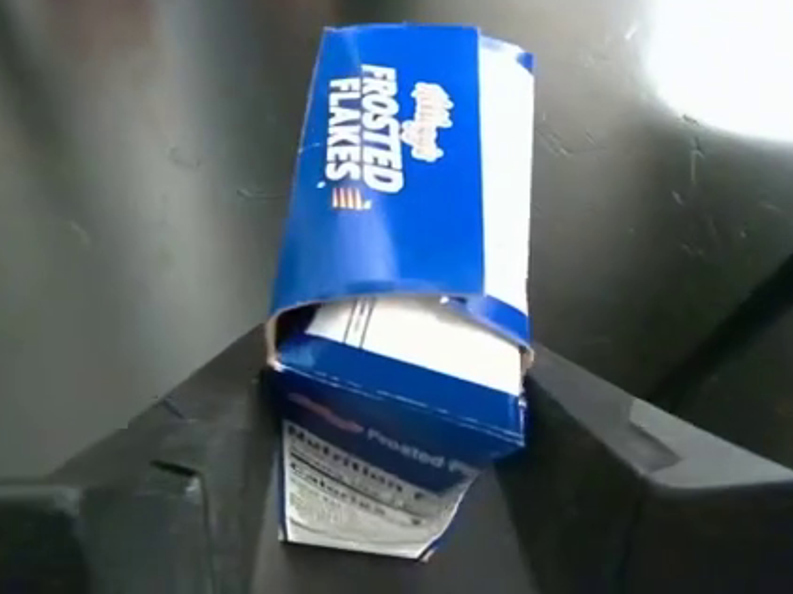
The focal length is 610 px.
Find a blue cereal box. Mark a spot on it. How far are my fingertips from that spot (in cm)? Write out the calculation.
Where the fingertips would meet: pixel (392, 355), depth ≈ 10.9 cm
Blue cereal box: pixel (399, 328), depth ≈ 8.1 cm
Forward = object depth - fingertip depth = 8.1 - 10.9 = -2.8 cm
Right of the fingertips ≈ -0.2 cm
Down from the fingertips ≈ -0.8 cm
Straight-line distance = sqrt(forward^2 + right^2 + down^2) = sqrt((-2.8)^2 + (-0.2)^2 + (-0.8)^2) = 2.9 cm
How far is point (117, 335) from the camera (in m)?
0.214
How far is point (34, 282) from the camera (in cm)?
22.6
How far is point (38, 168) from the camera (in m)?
0.259
